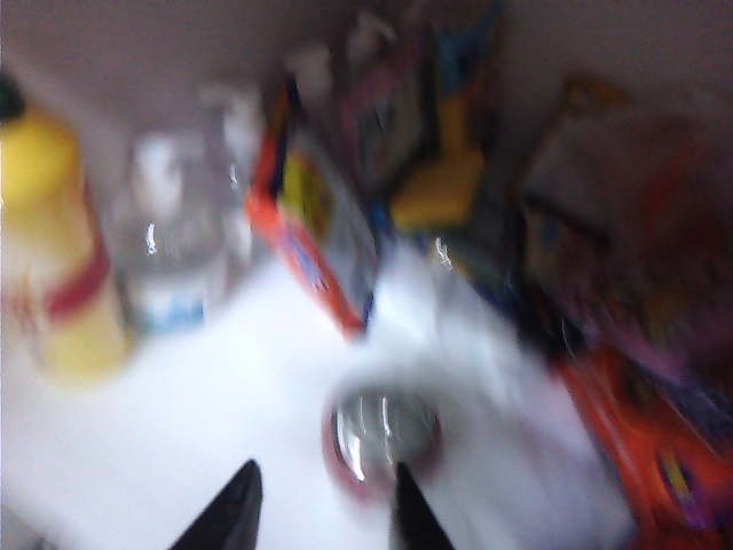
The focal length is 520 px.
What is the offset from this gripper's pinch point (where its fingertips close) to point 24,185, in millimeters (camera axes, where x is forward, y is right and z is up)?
(118, -133, 73)

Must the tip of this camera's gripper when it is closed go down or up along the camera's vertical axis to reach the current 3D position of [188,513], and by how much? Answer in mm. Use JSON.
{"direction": "down", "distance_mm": 114}

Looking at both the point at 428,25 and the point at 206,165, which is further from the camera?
the point at 428,25

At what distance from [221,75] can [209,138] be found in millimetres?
45

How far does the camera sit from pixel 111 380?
0.366 meters

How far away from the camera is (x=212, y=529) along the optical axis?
7.7cm

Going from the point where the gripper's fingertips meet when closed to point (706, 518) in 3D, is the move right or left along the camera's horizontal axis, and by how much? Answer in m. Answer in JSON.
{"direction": "right", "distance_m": 0.201}

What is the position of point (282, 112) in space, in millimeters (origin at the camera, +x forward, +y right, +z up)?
(383, -67, 118)

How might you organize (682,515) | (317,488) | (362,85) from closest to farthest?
(682,515)
(317,488)
(362,85)

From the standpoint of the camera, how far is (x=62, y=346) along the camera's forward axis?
30.9 centimetres

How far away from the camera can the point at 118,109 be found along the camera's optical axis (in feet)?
1.034

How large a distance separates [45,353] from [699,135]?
0.547 metres

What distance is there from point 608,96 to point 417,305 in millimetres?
298

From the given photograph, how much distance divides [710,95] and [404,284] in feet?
1.107

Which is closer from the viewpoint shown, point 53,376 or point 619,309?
point 53,376

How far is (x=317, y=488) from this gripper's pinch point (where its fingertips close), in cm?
28.2

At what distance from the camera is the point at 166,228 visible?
0.334 meters

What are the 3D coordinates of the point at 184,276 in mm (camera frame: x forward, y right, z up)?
(352, -127, -2)

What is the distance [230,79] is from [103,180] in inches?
4.51

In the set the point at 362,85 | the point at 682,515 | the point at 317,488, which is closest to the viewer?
the point at 682,515

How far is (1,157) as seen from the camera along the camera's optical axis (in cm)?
20.5

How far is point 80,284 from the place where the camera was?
0.277 meters

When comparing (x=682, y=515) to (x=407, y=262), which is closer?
(x=682, y=515)

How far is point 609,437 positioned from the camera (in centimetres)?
35.5

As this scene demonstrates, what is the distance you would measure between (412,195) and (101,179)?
0.253 meters

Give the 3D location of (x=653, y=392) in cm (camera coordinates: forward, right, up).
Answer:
(34.7, 18.6, -7.9)

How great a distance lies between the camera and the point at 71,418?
0.347m
